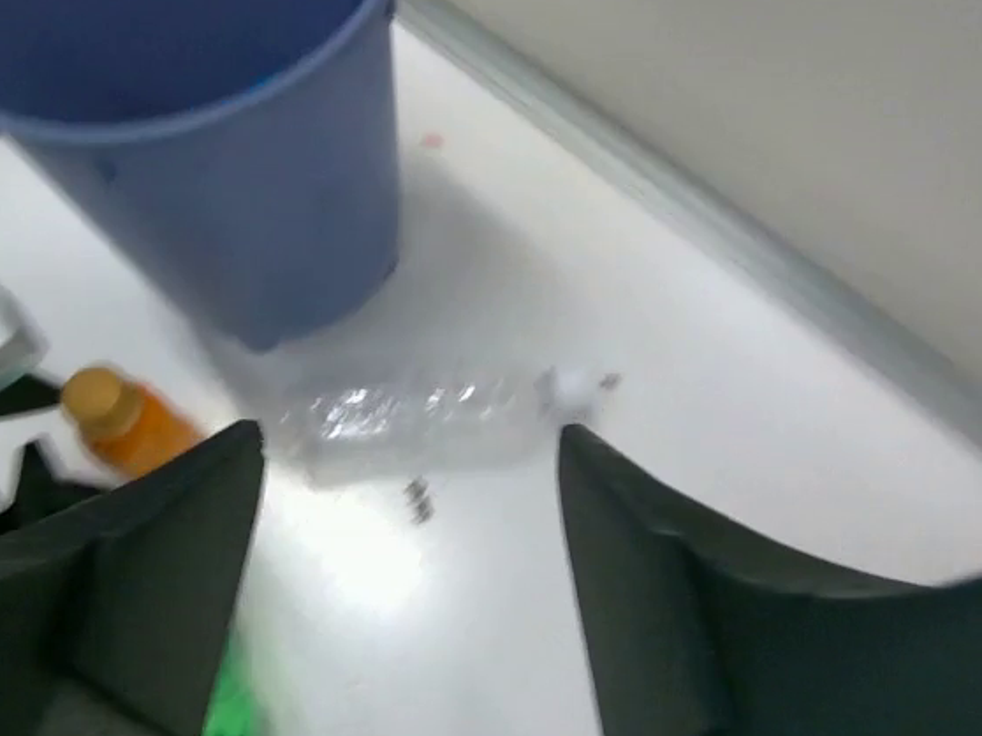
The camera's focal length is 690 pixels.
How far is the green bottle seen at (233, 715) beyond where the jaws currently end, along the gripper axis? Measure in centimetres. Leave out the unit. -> 1.2
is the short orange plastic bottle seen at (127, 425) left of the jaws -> Yes
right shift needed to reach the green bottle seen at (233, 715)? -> No
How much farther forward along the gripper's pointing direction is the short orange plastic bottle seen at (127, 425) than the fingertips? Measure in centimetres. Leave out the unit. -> 15.4
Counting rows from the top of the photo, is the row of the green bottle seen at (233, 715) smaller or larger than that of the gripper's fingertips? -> Larger
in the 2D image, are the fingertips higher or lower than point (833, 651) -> Higher
